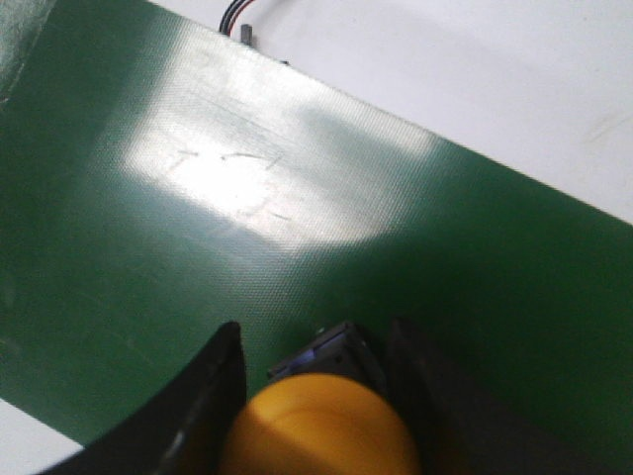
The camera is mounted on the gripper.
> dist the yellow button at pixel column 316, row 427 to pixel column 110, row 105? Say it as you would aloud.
fourteen centimetres
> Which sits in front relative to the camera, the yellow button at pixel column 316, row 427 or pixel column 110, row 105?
the yellow button at pixel column 316, row 427
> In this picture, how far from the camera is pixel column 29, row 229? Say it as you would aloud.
seventeen centimetres
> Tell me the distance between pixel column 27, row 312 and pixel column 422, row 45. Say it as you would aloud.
twenty-one centimetres
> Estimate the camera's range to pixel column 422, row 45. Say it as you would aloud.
twenty-four centimetres
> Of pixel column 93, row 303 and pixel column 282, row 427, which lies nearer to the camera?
pixel column 282, row 427
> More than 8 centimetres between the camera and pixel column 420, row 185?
yes
